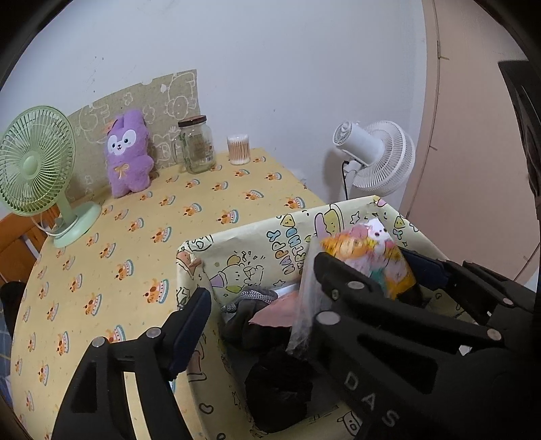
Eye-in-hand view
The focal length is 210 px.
depth from camera for pixel (394, 112)
a. 101.6 centimetres
b. 36.4 centimetres
c. 51.2 centimetres
d. 72.1 centimetres
d
depth from camera for pixel (249, 185)
a. 22.9 centimetres
b. 42.1 centimetres
b
depth from camera for pixel (264, 312)
a. 33.5 centimetres
b. 14.6 centimetres
c. 22.1 centimetres
b
depth from camera for pixel (233, 269)
a. 4.4 centimetres
b. 34.8 centimetres
c. 17.4 centimetres
d. 8.7 centimetres
c
